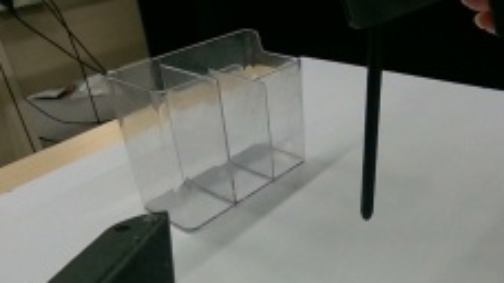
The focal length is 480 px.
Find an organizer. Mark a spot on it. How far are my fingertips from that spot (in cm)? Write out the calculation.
Where the fingertips would meet: pixel (355, 236), depth ≈ 11.4 cm
Organizer: pixel (208, 102), depth ≈ 29.9 cm
Forward = object depth − fingertip depth = 29.9 − 11.4 = 18.5 cm
Right of the fingertips ≈ -7.5 cm
Down from the fingertips ≈ -7.1 cm
Distance = √(forward² + right² + down²) = √(18.5² + (-7.5)² + (-7.1)²) = 21.2 cm
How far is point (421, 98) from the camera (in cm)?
51.3
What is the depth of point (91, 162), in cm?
42.2
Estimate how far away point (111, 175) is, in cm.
40.1
